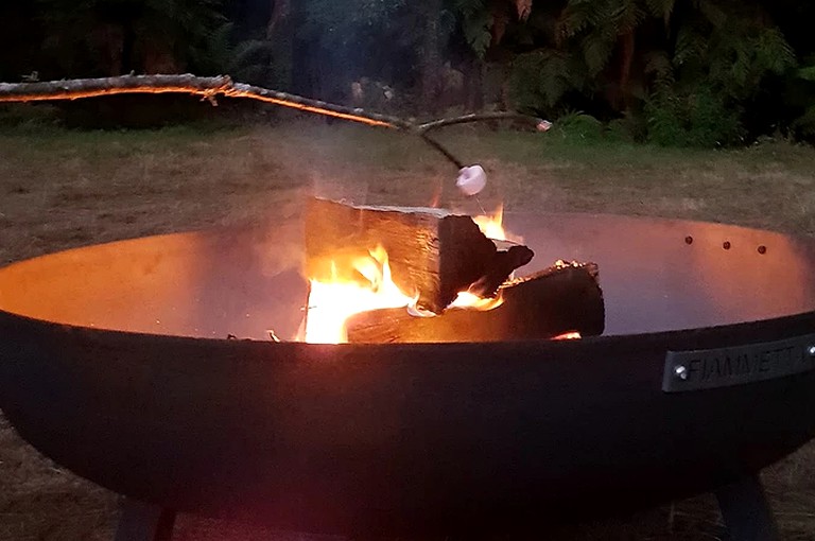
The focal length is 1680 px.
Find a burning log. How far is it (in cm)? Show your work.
Pixel: (503, 323)
Endpoints: (348, 337), (601, 297)
Apparent size = sqrt((601 - 348)^2 + (337 - 297)^2) = 256 px
Actual size ≈ 24.7 cm
Distance from the camera = focal length * actual size / apparent size = 1680 * 24.7 / 256 = 162.1 cm
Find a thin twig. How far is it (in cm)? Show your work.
Pixel: (482, 118)
Endpoints: (417, 126), (543, 120)
Apparent size = sqrt((543 - 417)^2 + (126 - 120)^2) = 126 px
Actual size ≈ 12.3 cm
Distance from the camera = focal length * actual size / apparent size = 1680 * 12.3 / 126 = 164.0 cm
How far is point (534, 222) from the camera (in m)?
1.943
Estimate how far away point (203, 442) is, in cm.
135.6
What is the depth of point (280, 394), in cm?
132.6
